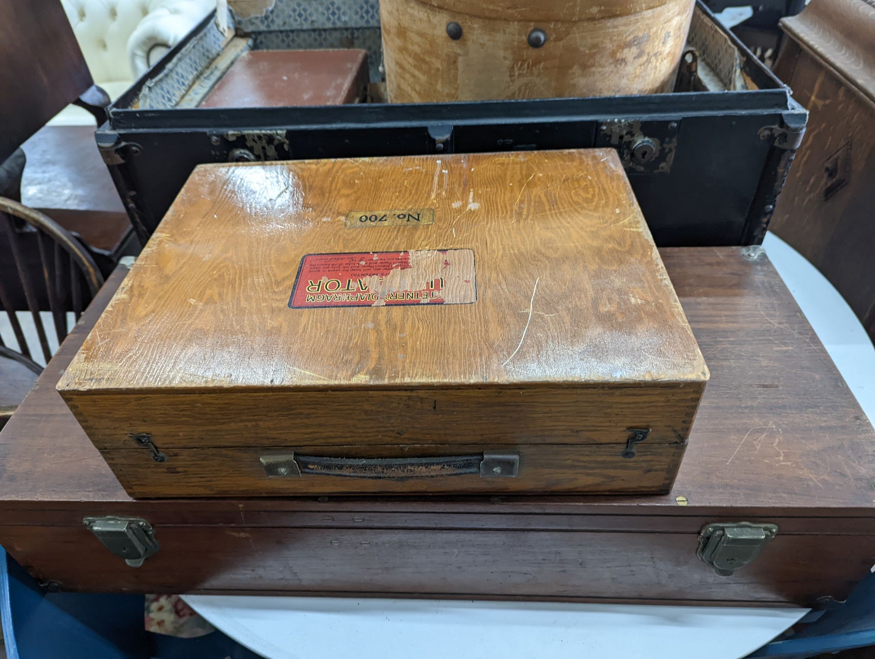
Okay, and how long is the red label on box seen at [385, 279]? (Unit: inches) Digits only.
Answer: 4.4
How far does the camera sit from the brass latch seen at [732, 544]? (Unit: inches) Digits only.
Answer: 19.6
